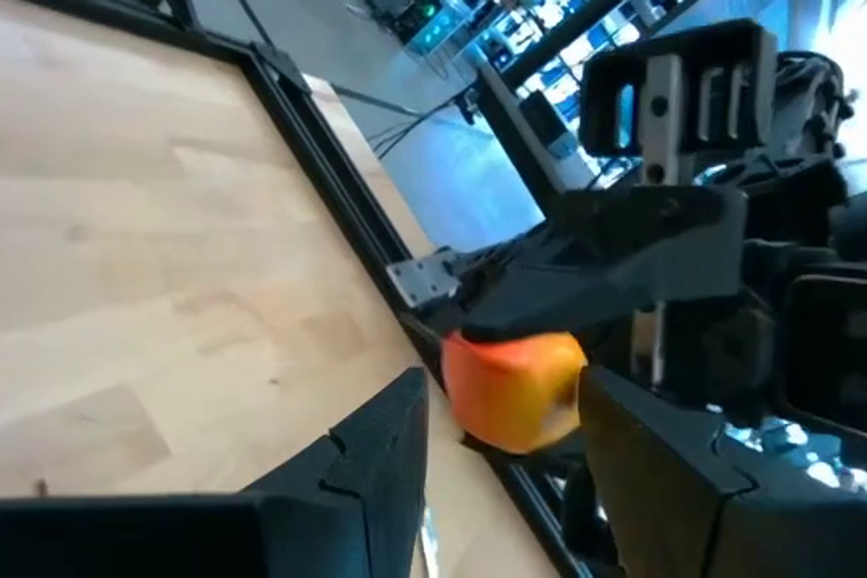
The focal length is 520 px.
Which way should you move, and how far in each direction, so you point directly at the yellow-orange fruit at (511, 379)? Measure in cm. Translate 0.2 centimetres to the right and 0.3 centimetres up.
